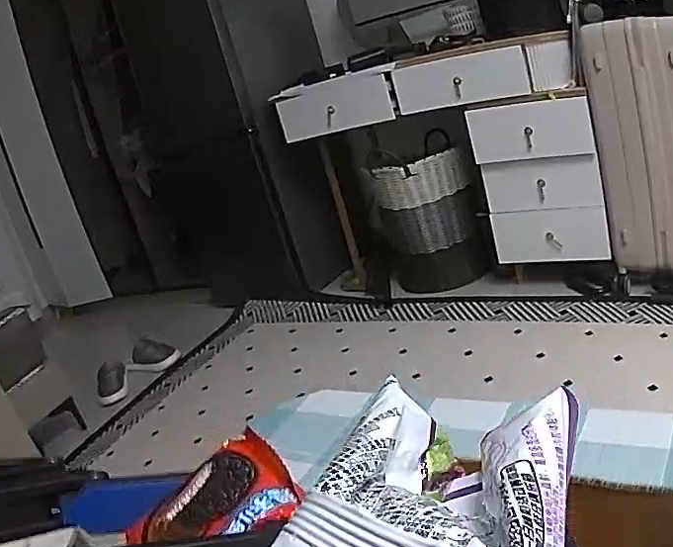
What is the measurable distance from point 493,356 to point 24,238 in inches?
103.94

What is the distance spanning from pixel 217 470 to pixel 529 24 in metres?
1.597

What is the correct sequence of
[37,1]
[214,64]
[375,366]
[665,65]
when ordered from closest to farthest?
[665,65]
[375,366]
[214,64]
[37,1]

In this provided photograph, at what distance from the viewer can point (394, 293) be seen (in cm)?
205.0

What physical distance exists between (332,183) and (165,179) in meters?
0.735

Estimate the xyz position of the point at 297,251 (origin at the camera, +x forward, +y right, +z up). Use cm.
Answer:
(213.5, -13.5, 7.8)

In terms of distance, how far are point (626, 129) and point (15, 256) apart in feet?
9.903

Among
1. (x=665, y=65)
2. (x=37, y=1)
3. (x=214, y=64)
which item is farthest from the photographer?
(x=37, y=1)

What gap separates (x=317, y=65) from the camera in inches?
87.31

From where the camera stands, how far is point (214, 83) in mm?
1956

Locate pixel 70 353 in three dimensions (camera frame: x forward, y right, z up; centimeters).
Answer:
(254.6, -120.8, -31.2)

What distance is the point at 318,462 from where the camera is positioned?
50.0cm

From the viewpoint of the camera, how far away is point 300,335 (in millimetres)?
1949

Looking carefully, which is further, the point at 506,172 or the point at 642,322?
the point at 506,172

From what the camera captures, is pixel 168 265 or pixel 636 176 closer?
pixel 636 176

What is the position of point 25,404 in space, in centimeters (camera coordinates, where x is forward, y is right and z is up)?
(161.3, -93.9, -34.2)

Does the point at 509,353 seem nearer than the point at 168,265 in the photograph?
Yes

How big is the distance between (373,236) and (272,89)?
0.640 metres

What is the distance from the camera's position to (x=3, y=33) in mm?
2446

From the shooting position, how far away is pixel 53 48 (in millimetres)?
2351

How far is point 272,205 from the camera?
2.068 metres

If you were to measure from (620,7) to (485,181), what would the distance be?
63.8 centimetres

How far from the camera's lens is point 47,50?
237.1 cm
